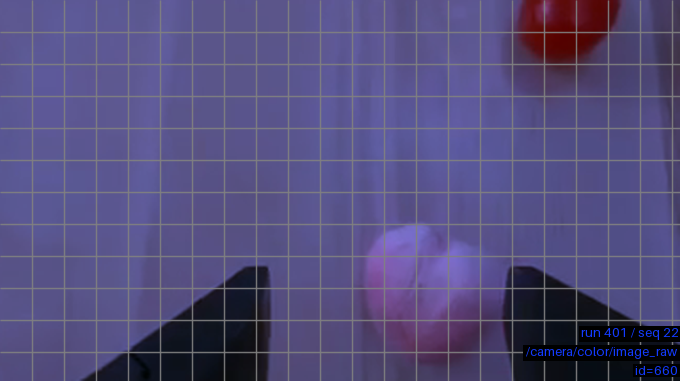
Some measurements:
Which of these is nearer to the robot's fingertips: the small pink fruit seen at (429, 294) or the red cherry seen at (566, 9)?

the small pink fruit

